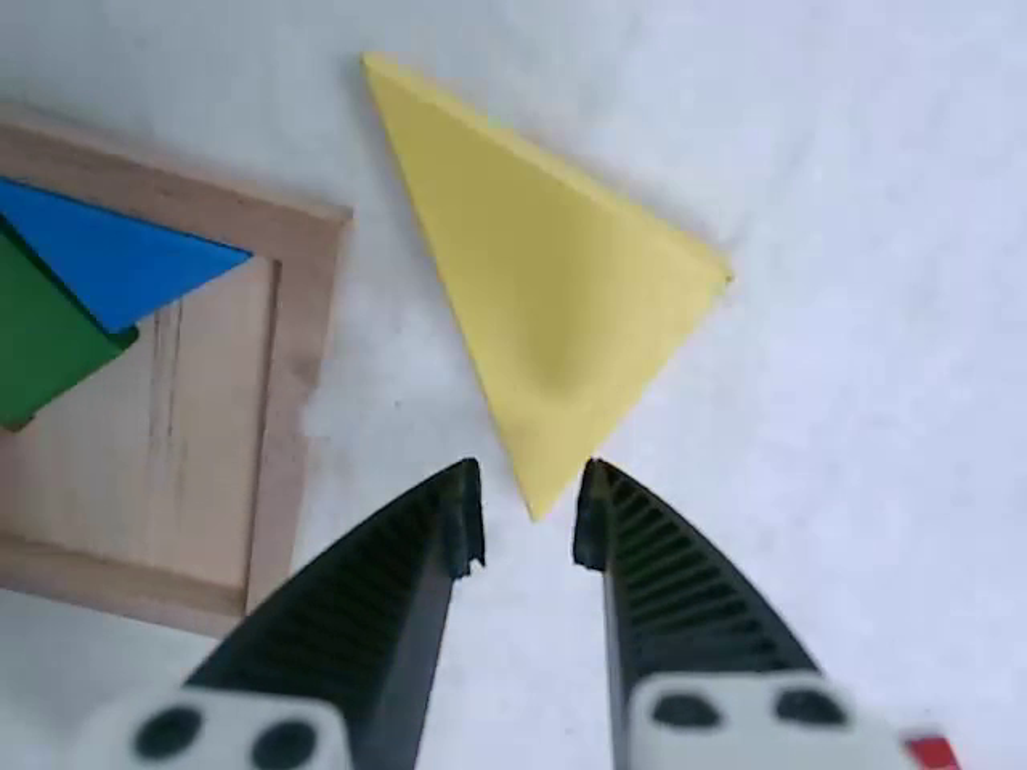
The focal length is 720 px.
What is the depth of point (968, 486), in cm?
14.9
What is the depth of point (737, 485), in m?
0.153
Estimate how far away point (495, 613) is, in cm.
17.8
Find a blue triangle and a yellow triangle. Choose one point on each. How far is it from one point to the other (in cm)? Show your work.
Blue triangle: pixel (113, 259), depth ≈ 12.6 cm
Yellow triangle: pixel (554, 295), depth ≈ 12.8 cm
Gap across the image ≈ 7.7 cm
Depth gap = 12.8 − 12.6 = 0.2 cm
Total distance = √(gap across the image² + depth gap²) = √(7.7² + 0.2²) = 7.7 cm
